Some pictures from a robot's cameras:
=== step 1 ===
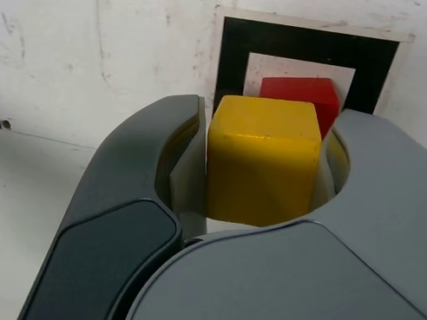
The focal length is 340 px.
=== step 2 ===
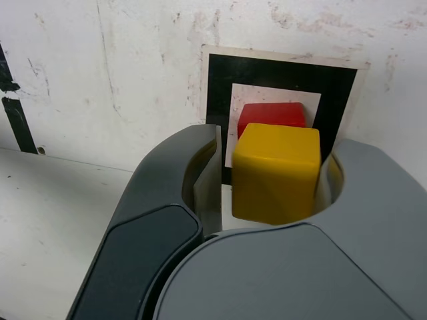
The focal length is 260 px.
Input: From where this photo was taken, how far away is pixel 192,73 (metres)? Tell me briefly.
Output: Close to 0.186 meters.
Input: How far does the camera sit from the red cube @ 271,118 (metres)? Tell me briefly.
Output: 0.159 meters or so.
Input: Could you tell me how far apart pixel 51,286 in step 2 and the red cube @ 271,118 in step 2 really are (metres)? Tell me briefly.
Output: Around 0.419 meters.
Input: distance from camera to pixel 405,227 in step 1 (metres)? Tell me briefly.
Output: Maybe 0.066 meters.
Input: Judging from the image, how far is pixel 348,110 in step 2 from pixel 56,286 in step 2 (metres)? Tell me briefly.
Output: Estimated: 0.445 meters.
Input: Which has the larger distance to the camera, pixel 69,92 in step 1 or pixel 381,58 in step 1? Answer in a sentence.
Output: The more distant is pixel 69,92 in step 1.
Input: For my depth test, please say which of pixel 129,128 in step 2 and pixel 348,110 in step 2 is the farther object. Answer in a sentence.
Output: It's pixel 129,128 in step 2.
